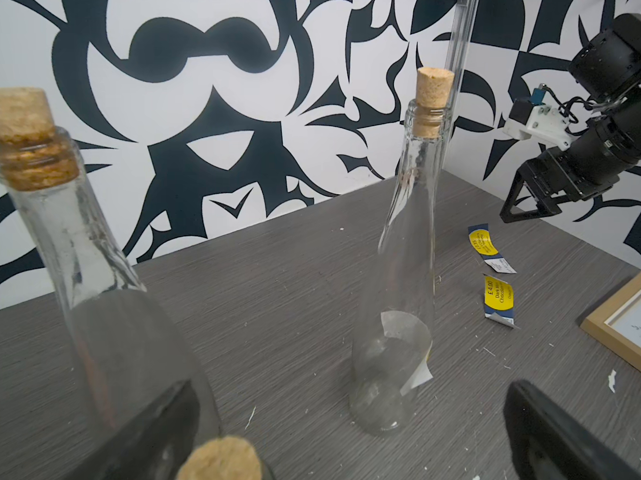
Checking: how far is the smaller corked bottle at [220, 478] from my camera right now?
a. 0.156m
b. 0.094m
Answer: b. 0.094m
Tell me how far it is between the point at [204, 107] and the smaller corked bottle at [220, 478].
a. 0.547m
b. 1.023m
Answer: a. 0.547m
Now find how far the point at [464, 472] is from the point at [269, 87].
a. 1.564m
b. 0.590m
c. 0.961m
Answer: b. 0.590m
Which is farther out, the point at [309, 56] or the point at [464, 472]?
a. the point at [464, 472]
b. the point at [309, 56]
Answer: b. the point at [309, 56]
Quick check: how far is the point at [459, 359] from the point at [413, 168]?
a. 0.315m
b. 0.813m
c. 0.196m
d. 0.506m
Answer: a. 0.315m
